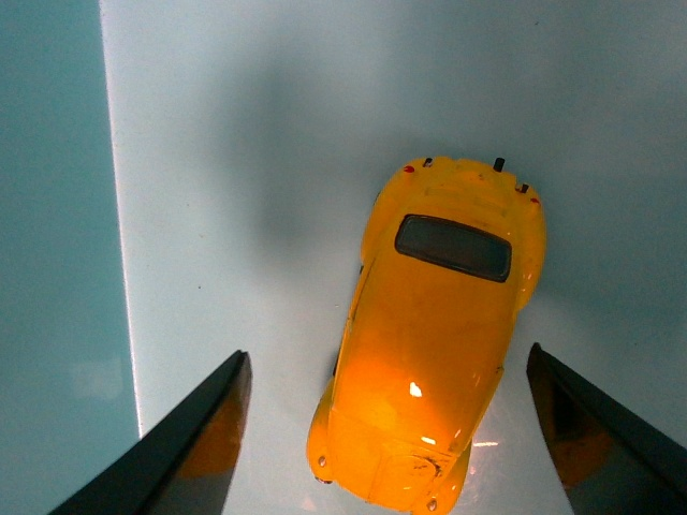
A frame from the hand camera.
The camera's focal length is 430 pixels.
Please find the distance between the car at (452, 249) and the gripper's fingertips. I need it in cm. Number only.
3.0

